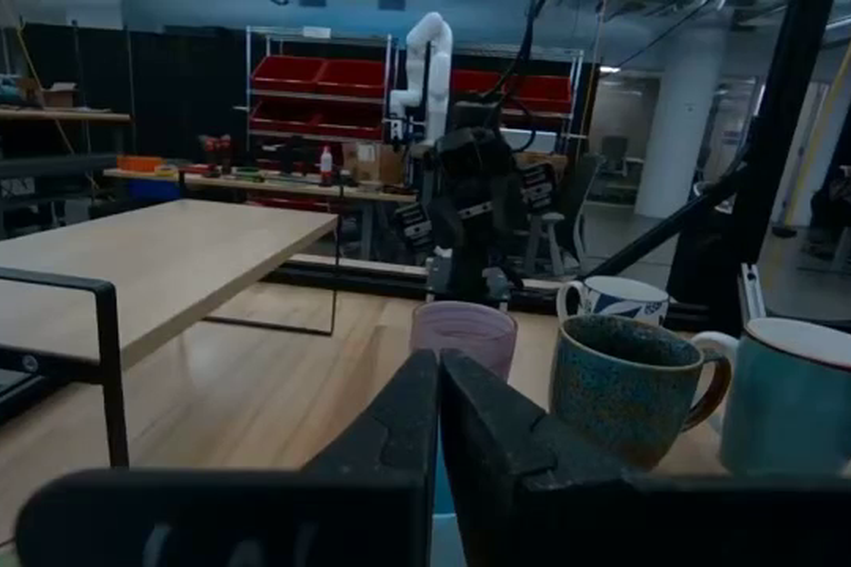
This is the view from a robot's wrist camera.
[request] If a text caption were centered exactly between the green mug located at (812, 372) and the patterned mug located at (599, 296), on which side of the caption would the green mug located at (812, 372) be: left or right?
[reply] Right.
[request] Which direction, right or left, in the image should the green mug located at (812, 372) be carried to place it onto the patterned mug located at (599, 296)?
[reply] Left.
